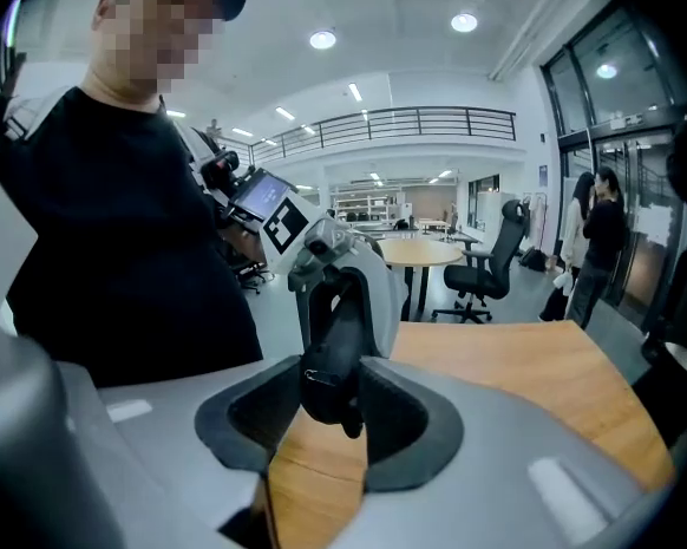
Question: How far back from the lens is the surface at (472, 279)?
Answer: Estimated at 129cm.

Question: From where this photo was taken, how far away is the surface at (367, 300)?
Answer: It's 15cm away.

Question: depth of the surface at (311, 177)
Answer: 408cm or so.

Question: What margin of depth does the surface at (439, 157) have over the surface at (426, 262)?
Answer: Approximately 187cm.

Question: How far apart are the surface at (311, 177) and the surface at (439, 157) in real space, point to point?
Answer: Estimated: 302cm.

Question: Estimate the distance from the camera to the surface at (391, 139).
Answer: Roughly 308cm.

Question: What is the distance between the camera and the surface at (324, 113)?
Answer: I'd say 336cm.

